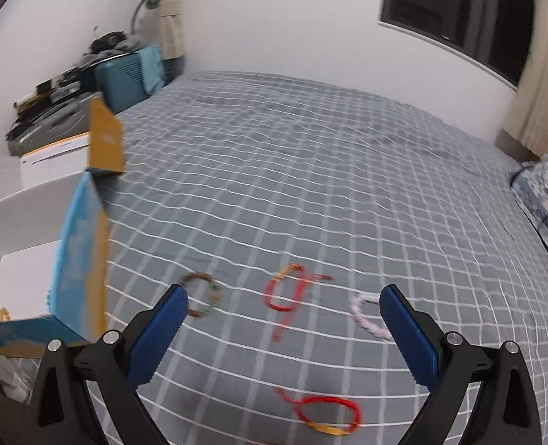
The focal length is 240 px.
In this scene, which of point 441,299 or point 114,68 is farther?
point 114,68

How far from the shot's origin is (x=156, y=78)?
919 mm

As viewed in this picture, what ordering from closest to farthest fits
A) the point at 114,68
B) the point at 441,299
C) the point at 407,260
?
the point at 441,299 < the point at 407,260 < the point at 114,68

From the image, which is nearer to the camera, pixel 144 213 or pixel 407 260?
pixel 407 260

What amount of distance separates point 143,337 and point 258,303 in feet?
0.736

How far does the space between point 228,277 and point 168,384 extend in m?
0.163

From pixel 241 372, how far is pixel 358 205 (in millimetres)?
365

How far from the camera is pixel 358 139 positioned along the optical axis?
2.282 ft

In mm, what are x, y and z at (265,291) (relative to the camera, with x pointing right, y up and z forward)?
(-11, -88, 295)

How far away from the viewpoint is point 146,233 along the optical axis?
1.131ft

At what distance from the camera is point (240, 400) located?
20.0 cm

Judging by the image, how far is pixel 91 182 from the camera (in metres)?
0.274

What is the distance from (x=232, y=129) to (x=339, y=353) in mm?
639

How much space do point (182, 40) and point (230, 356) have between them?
134.8 centimetres

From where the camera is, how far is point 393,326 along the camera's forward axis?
9.0 cm

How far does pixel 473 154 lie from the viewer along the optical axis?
2.330 ft

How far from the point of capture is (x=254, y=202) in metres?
0.425

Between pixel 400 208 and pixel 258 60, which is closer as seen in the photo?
pixel 400 208

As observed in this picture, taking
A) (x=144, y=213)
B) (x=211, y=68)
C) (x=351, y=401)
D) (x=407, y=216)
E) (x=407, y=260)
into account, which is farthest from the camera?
(x=211, y=68)

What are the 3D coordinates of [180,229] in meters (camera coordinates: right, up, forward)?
(-0.148, -0.011, 0.357)

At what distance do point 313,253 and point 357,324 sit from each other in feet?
0.403

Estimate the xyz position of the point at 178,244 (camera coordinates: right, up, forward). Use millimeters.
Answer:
(-143, -32, 335)

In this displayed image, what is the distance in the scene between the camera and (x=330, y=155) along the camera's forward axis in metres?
0.608
